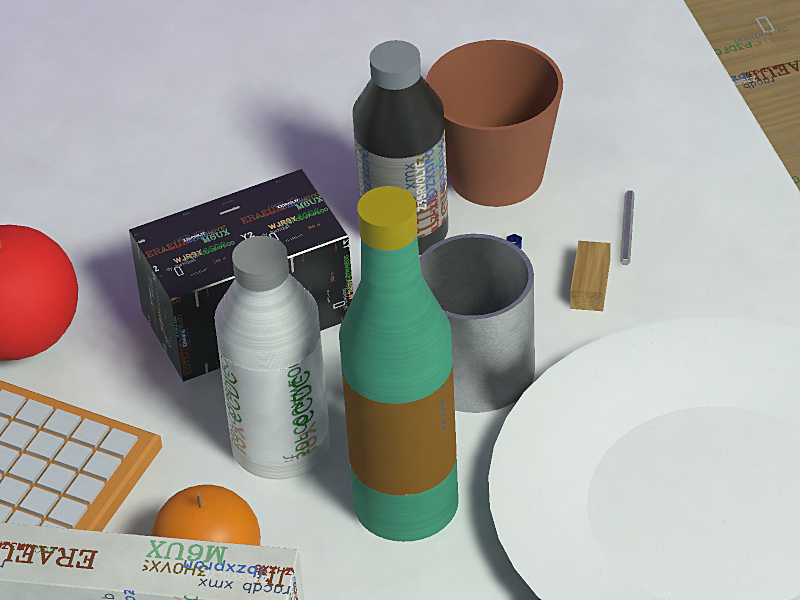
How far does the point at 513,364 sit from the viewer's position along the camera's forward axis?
1.55m

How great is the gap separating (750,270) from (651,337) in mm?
101

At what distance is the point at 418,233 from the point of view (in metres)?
1.66

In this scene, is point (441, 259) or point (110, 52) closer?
point (441, 259)

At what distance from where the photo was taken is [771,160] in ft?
5.63

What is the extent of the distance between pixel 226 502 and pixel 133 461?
98 mm

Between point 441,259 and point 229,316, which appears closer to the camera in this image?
point 229,316

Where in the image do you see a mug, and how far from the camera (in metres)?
(487,339), 1.530 metres

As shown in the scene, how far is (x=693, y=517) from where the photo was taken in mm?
1505

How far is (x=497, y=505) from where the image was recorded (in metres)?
1.49

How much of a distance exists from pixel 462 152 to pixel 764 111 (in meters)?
1.46

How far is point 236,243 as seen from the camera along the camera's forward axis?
5.188ft

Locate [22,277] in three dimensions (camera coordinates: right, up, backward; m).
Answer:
(-0.221, 0.013, -1.570)

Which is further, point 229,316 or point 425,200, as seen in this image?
point 425,200

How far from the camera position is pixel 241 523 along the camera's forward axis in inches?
57.49

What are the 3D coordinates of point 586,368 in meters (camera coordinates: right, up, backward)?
(0.109, -0.040, -1.568)

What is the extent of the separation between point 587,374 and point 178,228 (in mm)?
257

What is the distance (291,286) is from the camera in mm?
1468
